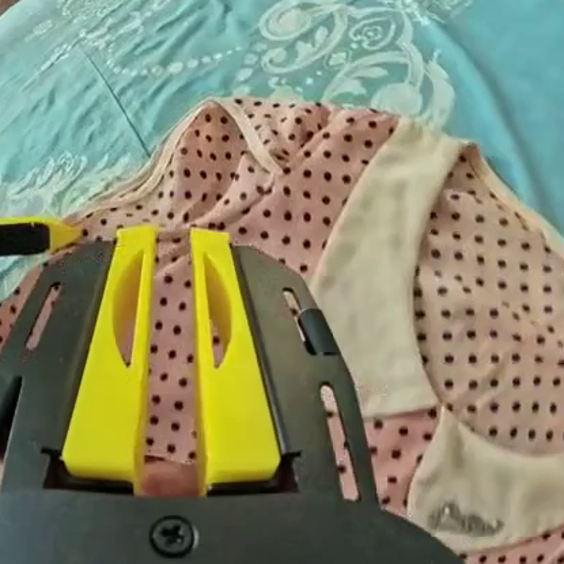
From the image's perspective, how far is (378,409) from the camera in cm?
24.5

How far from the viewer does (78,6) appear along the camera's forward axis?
43.4 cm

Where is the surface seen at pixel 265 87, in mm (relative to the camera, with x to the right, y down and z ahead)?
(-8, -185, 338)

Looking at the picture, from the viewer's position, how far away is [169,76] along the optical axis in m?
0.36

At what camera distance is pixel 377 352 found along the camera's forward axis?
25.6 centimetres

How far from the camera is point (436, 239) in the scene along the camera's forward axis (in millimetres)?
273

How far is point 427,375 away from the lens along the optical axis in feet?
0.83

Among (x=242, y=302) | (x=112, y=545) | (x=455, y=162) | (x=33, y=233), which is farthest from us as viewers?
(x=455, y=162)

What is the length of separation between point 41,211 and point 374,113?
327 mm

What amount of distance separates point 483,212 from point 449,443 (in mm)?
159

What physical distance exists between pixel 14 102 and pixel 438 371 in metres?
0.56

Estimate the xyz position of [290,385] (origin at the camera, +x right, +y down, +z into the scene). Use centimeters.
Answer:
(0.2, 2.1, 7.9)

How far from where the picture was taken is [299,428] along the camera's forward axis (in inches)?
2.82

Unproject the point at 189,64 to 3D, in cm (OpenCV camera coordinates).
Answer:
(-9.0, -23.5, 36.0)

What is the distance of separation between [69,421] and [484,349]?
0.26m

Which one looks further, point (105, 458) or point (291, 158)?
point (291, 158)

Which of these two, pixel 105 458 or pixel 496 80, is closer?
pixel 105 458

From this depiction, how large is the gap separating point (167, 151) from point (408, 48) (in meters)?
0.26

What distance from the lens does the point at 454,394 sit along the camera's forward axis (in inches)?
9.75

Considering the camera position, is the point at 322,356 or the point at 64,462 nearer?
the point at 64,462

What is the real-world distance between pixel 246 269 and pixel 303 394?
3.9 cm

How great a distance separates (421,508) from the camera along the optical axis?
225 millimetres

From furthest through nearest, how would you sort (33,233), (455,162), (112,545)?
(455,162) > (33,233) > (112,545)
